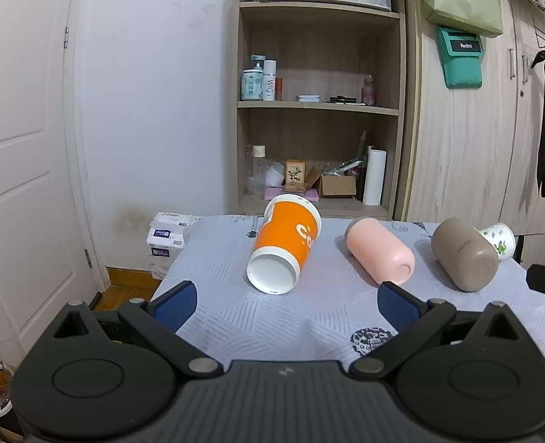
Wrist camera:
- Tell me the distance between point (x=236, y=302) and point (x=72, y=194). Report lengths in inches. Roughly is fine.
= 47
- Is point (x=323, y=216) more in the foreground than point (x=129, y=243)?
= yes
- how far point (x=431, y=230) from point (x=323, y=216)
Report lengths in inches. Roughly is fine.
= 14
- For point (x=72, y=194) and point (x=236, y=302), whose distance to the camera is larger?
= point (x=72, y=194)
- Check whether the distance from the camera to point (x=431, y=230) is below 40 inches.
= yes
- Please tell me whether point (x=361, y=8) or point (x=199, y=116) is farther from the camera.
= point (x=199, y=116)
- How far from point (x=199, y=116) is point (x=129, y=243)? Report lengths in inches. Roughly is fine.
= 29
